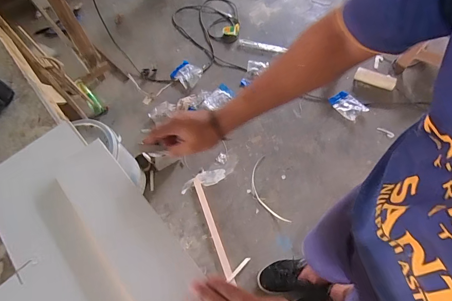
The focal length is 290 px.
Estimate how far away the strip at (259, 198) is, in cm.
131.4
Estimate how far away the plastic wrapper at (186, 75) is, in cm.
171.9
